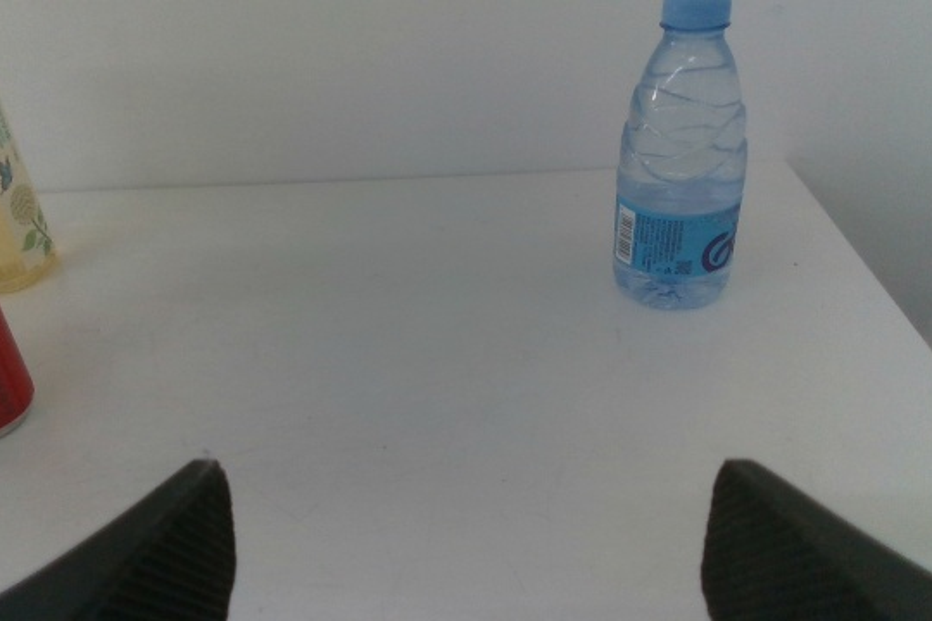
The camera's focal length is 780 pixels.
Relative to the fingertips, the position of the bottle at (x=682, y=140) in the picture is higher.
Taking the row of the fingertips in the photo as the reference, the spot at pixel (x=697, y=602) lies below it.
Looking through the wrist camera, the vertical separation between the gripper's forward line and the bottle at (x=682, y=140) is 0.7 inches up.
